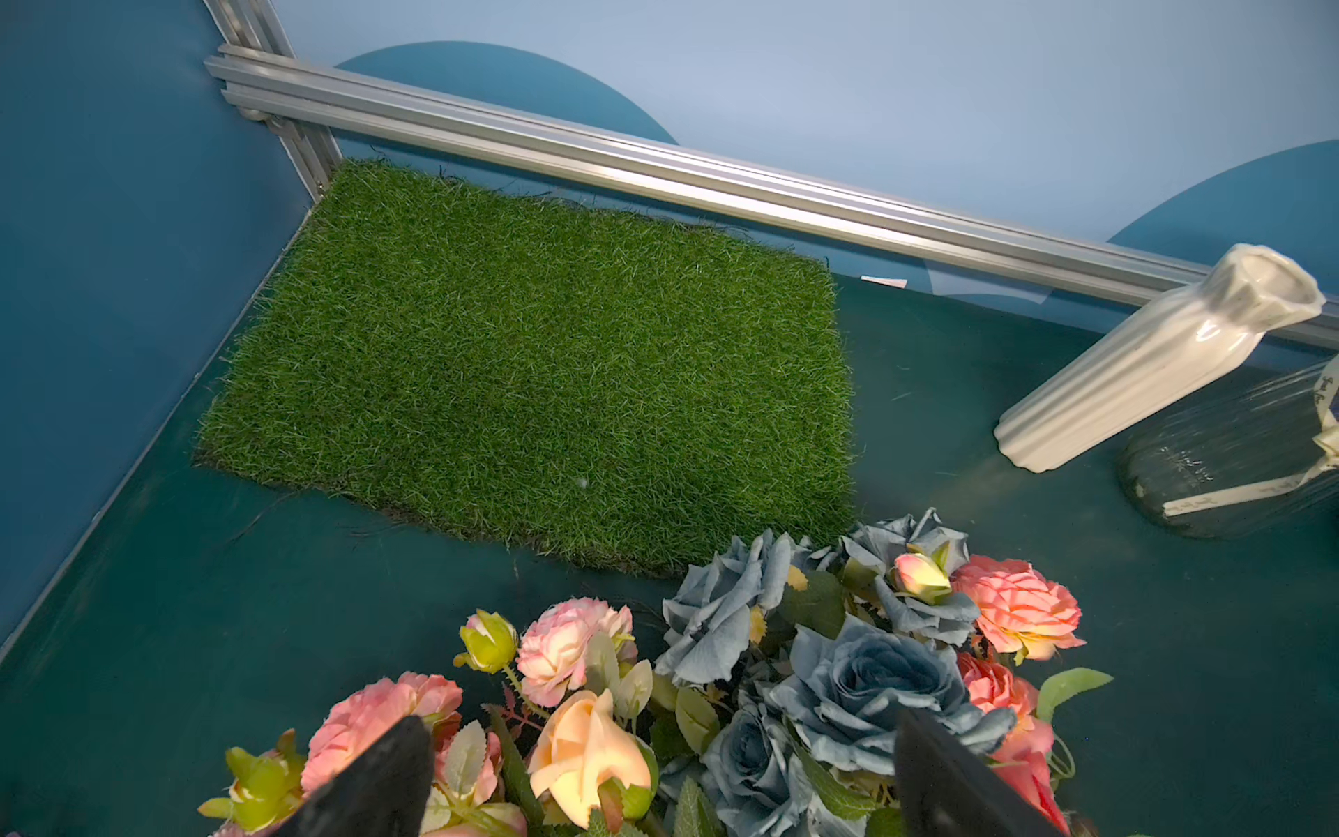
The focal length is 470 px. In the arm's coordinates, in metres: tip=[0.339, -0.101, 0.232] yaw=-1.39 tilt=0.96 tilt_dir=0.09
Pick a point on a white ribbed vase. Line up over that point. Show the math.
White ribbed vase: pixel (1188, 338)
Where the gripper would land: (621, 720)
Error right in the image ~ 0.323 m
Error up in the image ~ 0.188 m
Image right, in the arm's axes = (cos(yaw), sin(yaw)) = (cos(-1.39), sin(-1.39)) = (0.180, -0.984)
Image up, in the arm's axes = (-sin(yaw), cos(yaw)) = (0.984, 0.180)
Move = error right * image right + error up * image up = 0.323 * (0.180, -0.984) + 0.188 * (0.984, 0.180) = (0.243, -0.284) m
Target = tip + move = (0.339, -0.101) + (0.243, -0.284) = (0.582, -0.385) m
Length of the move = sqrt(0.243**2 + (-0.284)**2) = 0.374 m
Lined up before the move (within 0.02 m)? 0.374 >= 0.02, so no
